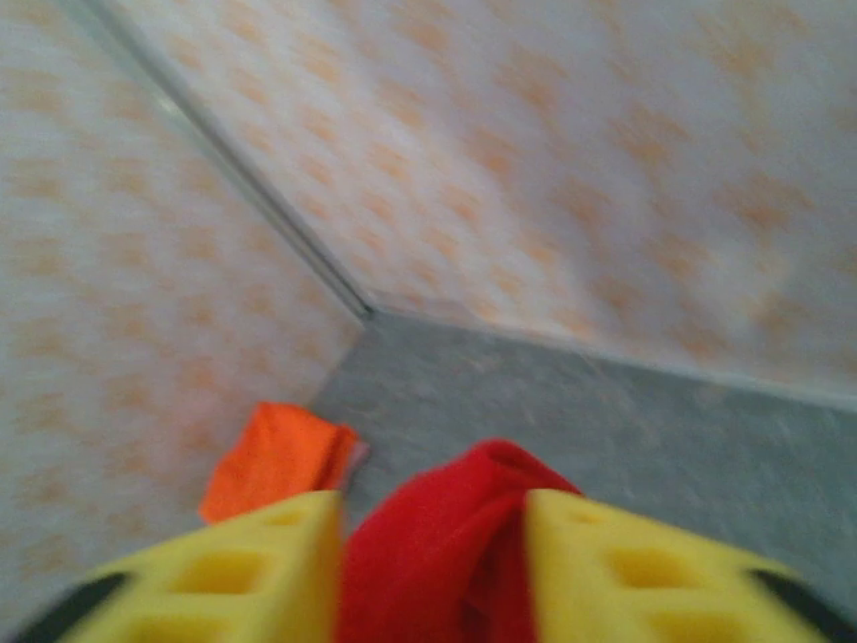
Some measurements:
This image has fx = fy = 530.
Would you say the red cloth seen at x=435, y=569 is less than 0.023 m from the gripper's fingertips?
[1] No
[2] Yes
-> [2]
